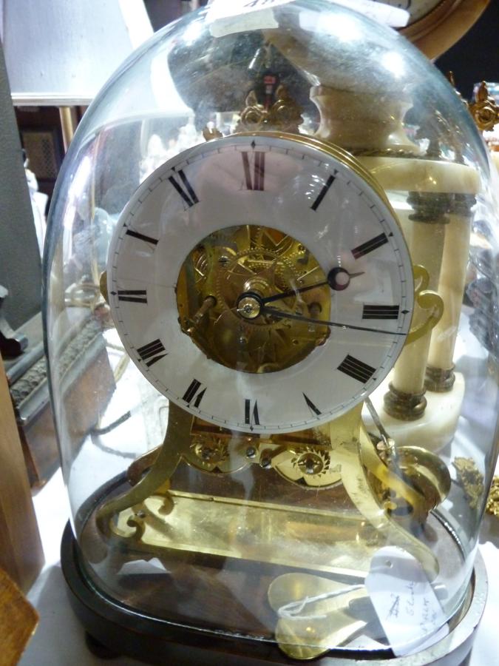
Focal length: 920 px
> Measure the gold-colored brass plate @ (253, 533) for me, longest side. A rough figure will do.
approximately 0.12 metres
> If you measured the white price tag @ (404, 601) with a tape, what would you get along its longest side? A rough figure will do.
approximately 0.05 metres
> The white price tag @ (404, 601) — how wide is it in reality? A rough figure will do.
approximately 0.03 metres
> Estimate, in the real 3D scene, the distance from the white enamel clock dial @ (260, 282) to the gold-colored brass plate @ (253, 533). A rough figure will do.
approximately 0.13 metres
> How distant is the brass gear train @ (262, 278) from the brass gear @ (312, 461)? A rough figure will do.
approximately 0.08 metres
